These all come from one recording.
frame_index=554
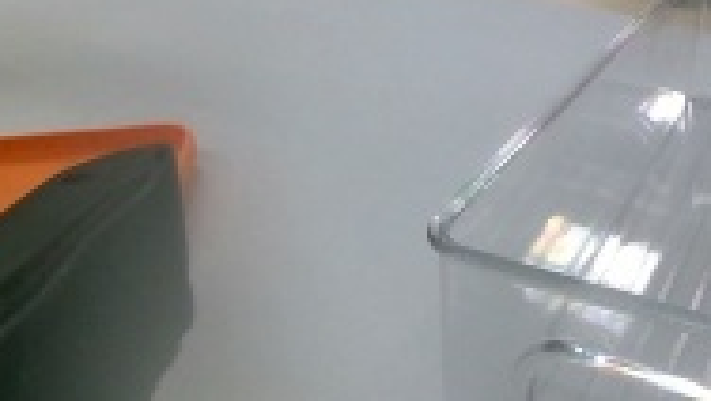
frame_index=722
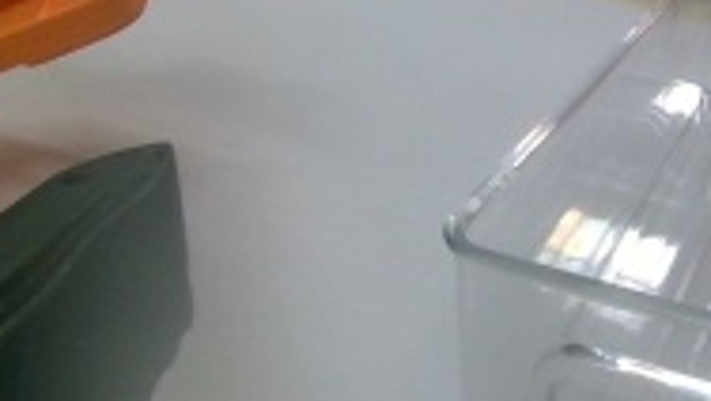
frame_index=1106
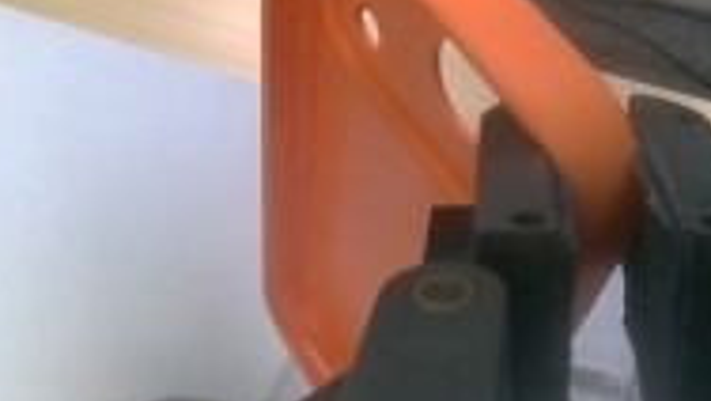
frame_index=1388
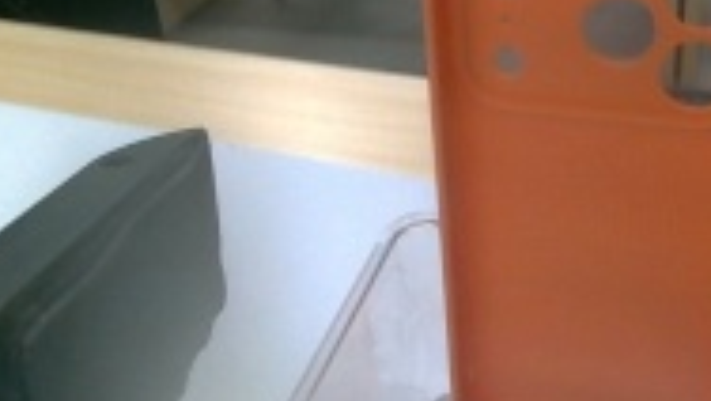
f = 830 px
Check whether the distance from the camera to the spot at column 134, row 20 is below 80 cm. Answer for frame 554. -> yes
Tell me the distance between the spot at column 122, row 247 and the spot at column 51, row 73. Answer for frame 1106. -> 13.3 cm
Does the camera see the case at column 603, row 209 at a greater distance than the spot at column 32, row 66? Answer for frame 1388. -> no
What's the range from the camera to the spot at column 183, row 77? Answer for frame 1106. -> 44.8 cm
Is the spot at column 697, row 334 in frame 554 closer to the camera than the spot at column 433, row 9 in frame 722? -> yes
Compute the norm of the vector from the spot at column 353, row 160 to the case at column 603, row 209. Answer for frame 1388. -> 22.1 cm
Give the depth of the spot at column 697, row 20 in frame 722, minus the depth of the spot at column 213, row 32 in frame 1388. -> -170.9 cm
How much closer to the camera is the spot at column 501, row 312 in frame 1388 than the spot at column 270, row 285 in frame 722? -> 4.7 cm
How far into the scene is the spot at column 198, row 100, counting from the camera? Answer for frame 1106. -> 43.7 cm
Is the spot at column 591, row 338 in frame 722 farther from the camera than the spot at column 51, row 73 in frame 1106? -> no
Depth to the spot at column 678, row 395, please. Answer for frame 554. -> 13.8 cm
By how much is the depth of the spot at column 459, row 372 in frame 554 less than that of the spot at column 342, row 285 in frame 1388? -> 14.3 cm
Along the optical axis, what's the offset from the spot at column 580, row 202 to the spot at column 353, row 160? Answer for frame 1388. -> 21.1 cm
